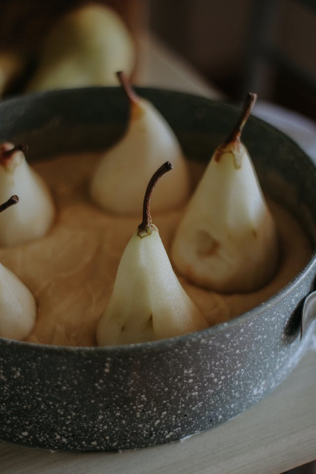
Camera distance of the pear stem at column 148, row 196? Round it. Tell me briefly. Maybe 16 inches.
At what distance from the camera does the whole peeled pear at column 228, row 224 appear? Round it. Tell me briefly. It's roughly 18 inches from the lens.
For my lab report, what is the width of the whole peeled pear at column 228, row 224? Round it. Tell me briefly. roughly 2 inches
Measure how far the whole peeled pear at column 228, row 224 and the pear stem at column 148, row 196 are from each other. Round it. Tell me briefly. 3 inches or so.
